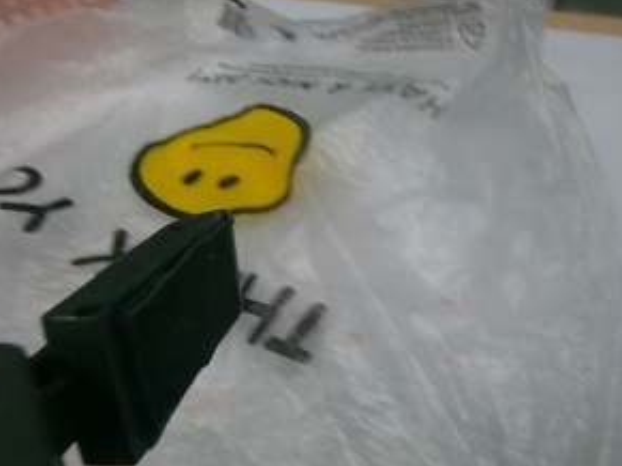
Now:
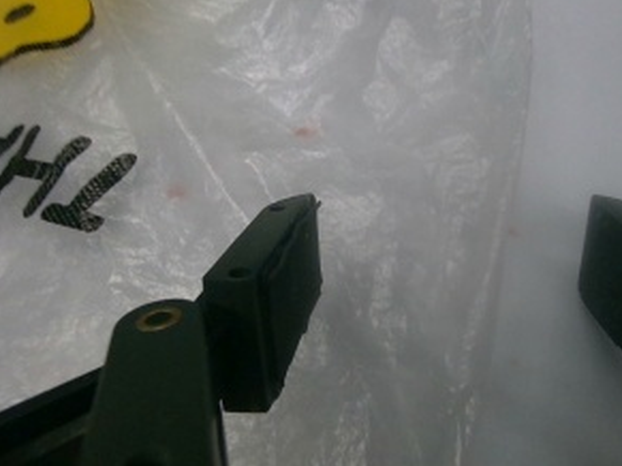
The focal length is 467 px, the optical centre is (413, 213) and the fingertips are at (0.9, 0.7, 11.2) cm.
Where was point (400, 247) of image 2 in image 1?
[534, 402]
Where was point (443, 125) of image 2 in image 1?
[560, 312]
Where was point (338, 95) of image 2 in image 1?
[475, 277]
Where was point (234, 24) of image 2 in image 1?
[391, 211]
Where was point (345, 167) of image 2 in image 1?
[483, 334]
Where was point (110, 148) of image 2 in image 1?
[308, 297]
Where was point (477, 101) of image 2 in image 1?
[584, 297]
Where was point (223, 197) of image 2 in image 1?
[403, 349]
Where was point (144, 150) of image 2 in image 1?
[333, 302]
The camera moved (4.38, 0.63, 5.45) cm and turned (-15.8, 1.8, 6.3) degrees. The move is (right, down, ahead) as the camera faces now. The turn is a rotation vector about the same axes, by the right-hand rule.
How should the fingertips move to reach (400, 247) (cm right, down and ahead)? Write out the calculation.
In image 1: (534, 402)
Lens distortion: small
Corrected for the turn = (534, 402) rotated by (15.8, -1.8, -6.3) degrees = (523, 251)
Shift in x = 523 - 400 = 123 px
Pixels from centre = 523 - 413 = 110 px
Depth = (focal length * move right - pixels from centre * move ahead) / shift = (467 * 4.38 - 110 * 5.45) / 123 = (2045.46 - 599.5) / 123 = 1445.96 / 123 = 11.8 cm
Right of the camera = (x - centre x) * depth / focal length = (400 - 413) * 11.8 / 467 = -0.3 cm
Down from the camera = (y - centre y) * depth / focal length = (247 - 213) * 11.8 / 467 = 0.9 cm
From the fingertips = (right, down, depth) - fingertips = (-0.3, 0.9, 11.8) - (0.9, 0.7, 11.2) = (-1.2, 0.2, 0.6) cm
If I closed now, would that point be between the fingertips? yes
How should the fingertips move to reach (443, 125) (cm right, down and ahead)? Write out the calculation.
In image 1: (560, 312)
Lens distortion: small
Corrected for the turn = (560, 312) rotated by (15.8, -1.8, -6.3) degrees = (545, 166)
Shift in x = 545 - 443 = 102 px
Pixels from centre = 545 - 413 = 132 px
Depth = (focal length * move right - pixels from centre * move ahead) / shift = (467 * 4.38 - 132 * 5.45) / 102 = (2045.46 - 719.4) / 102 = 1326.06 / 102 = 13.0 cm
Right of the camera = (x - centre x) * depth / focal length = (443 - 413) * 13.0 / 467 = 0.8 cm
Down from the camera = (y - centre y) * depth / focal length = (125 - 213) * 13.0 / 467 = -2.4 cm
From the fingertips = (right, down, depth) - fingertips = (0.8, -2.4, 13.0) - (0.9, 0.7, 11.2) = (-0.1, -3.1, 1.8) cm
If I closed now, would that point be between the fingertips? no
